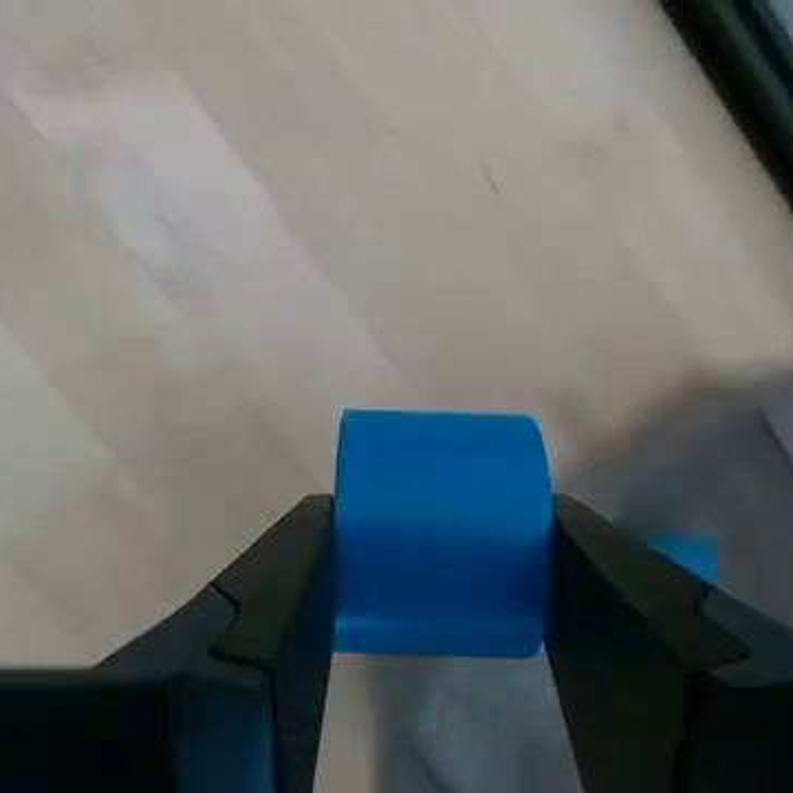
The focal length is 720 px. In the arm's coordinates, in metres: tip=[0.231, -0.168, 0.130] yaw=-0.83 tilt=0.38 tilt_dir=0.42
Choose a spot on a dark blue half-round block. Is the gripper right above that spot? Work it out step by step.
Dark blue half-round block: pixel (441, 518)
Going straight down, the gripper lands at: (440, 523)
Error right in the image ≈ -0.003 m
Error up in the image ≈ 0.004 m
Image right, in the arm's axes = (cos(yaw), sin(yaw)) = (cos(-0.83), sin(-0.83)) = (0.675, -0.738)
Image up, in the arm's axes = (-sin(yaw), cos(yaw)) = (0.738, 0.675)
Move = error right · image right + error up · image up = -0.003 · (0.675, -0.738) + 0.004 · (0.738, 0.675) = (0.001, 0.005) m
Goal = tip + move = (0.231, -0.168) + (0.001, 0.005) = (0.232, -0.163) m
Length of the move = √(0.001² + 0.005²) = 0.005 m
Lined up (within 0.02 m)? 0.005 < 0.02, so yes
